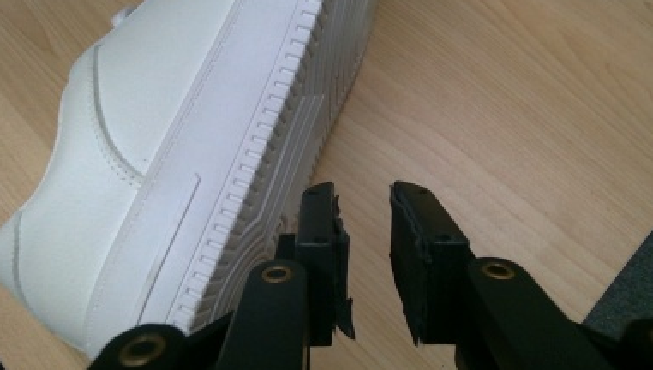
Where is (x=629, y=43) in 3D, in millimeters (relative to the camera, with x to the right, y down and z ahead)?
(188, -87, 226)

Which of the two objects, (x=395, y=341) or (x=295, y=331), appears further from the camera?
(x=395, y=341)

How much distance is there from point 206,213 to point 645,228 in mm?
222

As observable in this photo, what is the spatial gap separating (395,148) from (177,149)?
5.00 inches

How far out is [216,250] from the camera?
0.383 feet

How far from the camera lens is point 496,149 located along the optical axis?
0.692 feet

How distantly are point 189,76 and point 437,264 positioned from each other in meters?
0.104

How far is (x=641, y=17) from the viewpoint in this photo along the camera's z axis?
0.757 ft

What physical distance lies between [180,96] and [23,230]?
0.233ft

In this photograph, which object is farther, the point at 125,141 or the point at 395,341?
the point at 395,341

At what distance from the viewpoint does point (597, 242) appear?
7.62 inches

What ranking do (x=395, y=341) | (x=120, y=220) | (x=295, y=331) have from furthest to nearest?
(x=395, y=341), (x=120, y=220), (x=295, y=331)

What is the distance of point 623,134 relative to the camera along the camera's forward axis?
210 mm

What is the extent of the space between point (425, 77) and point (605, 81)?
0.108 meters

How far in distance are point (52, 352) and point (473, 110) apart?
26.1 cm

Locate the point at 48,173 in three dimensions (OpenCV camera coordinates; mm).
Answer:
(-97, -4, 131)

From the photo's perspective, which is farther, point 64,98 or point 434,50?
point 434,50

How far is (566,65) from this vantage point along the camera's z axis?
0.734 ft

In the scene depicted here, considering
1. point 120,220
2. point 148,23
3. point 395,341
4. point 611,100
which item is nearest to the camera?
point 120,220

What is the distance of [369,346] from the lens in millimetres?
184

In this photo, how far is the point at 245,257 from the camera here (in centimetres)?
13.4

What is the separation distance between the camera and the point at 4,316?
0.195 meters

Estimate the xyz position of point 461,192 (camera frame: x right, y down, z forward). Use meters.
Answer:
(0.075, 0.004, 0.205)
